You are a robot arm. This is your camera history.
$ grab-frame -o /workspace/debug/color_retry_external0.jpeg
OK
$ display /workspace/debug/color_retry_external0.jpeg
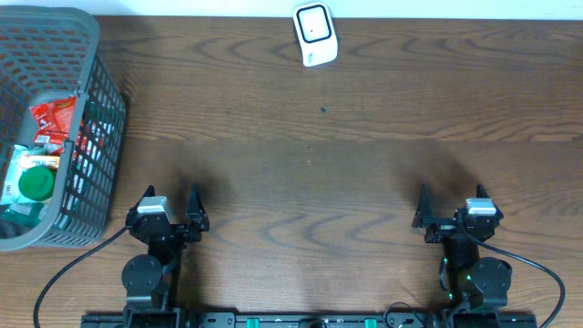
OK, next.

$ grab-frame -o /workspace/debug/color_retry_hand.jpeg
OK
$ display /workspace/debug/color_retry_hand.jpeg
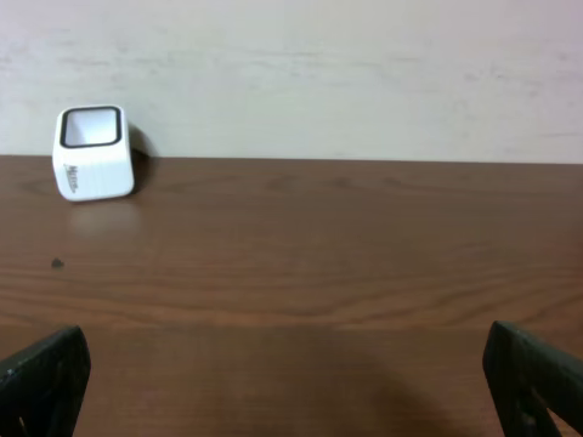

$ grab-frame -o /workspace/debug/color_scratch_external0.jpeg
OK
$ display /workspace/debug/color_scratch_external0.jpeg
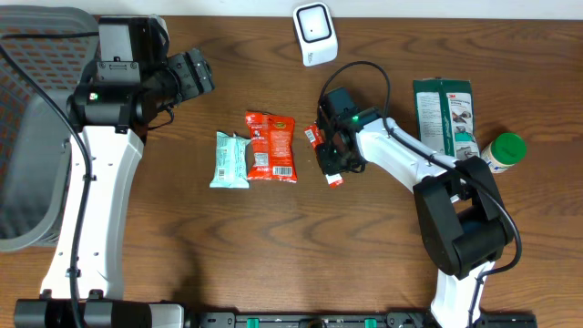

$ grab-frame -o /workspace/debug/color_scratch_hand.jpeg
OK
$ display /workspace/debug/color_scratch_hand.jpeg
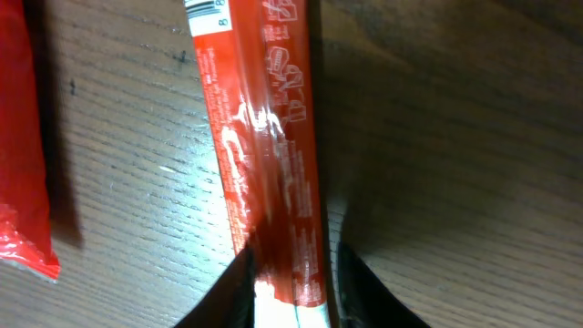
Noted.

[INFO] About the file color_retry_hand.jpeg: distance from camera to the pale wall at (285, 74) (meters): 0.543
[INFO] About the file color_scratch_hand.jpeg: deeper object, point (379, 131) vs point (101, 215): point (101, 215)
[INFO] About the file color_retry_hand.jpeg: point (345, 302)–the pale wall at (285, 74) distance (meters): 0.341
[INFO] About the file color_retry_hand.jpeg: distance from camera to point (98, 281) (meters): 0.358
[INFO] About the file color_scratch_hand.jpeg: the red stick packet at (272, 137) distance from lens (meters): 0.077
